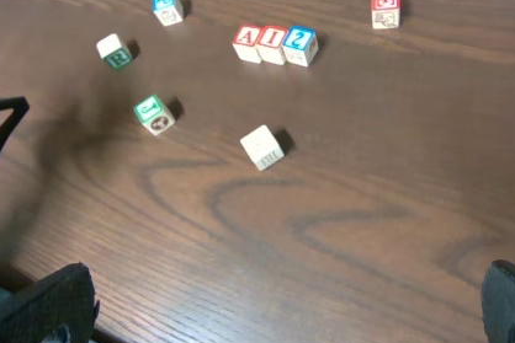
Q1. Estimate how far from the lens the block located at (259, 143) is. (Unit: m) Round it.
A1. 0.41

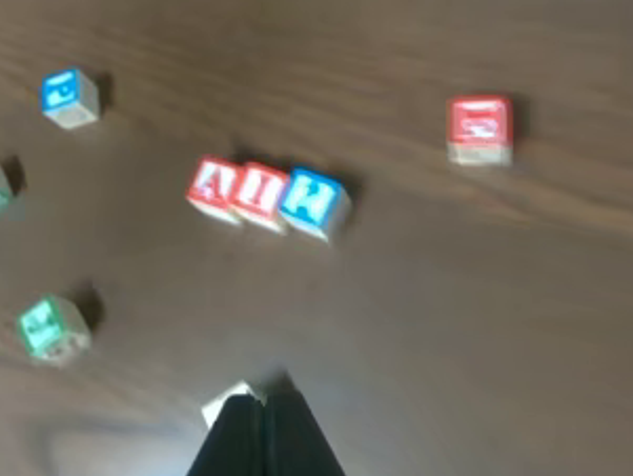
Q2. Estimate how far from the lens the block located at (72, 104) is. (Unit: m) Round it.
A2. 0.49

